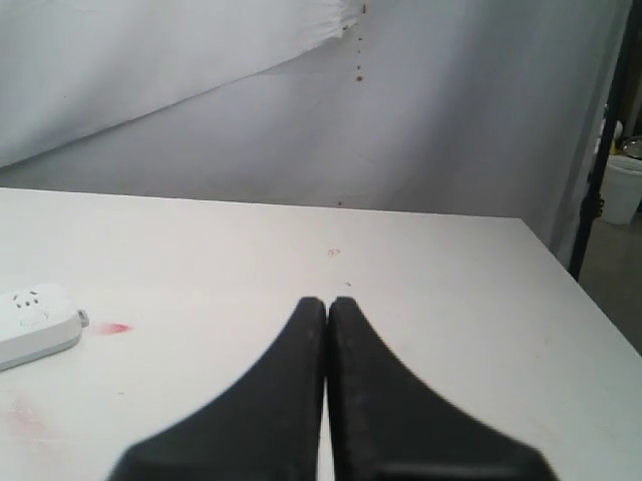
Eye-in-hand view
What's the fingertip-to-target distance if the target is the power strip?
36.1 centimeters

